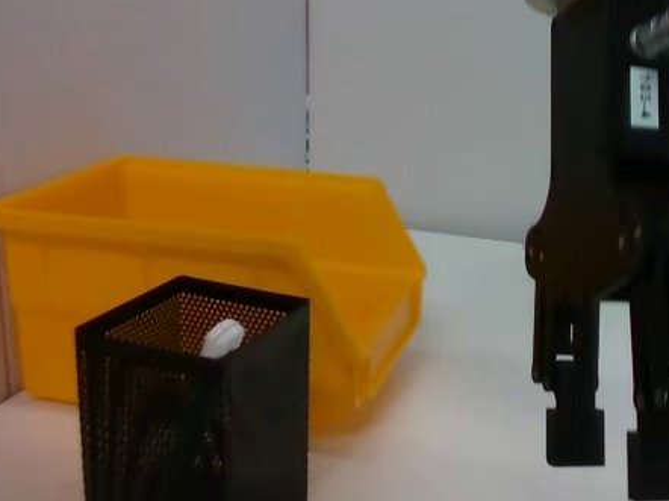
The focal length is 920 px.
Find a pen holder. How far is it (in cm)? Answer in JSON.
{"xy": [192, 415], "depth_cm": 37.0}
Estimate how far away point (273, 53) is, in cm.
83.1
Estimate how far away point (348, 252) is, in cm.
61.0
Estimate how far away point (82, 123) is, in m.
0.595
